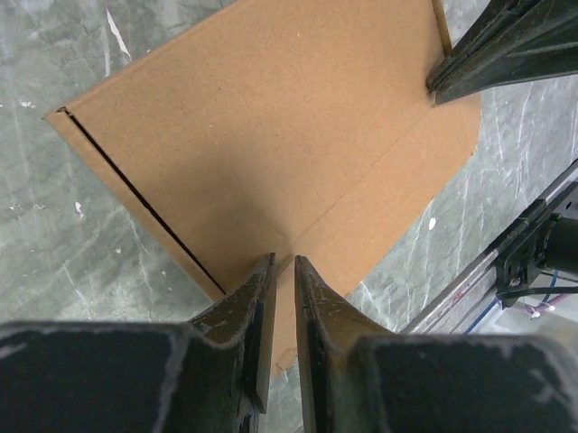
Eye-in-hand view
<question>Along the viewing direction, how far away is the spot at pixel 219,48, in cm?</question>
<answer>12.5</answer>
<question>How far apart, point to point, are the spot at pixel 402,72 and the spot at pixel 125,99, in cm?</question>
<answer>13.1</answer>
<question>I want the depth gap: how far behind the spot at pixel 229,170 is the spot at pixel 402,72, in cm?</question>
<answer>4.1</answer>
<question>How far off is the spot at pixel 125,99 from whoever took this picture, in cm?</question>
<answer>11.2</answer>
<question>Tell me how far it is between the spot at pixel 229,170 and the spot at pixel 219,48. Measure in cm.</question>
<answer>4.4</answer>
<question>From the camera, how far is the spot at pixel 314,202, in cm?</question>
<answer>16.0</answer>
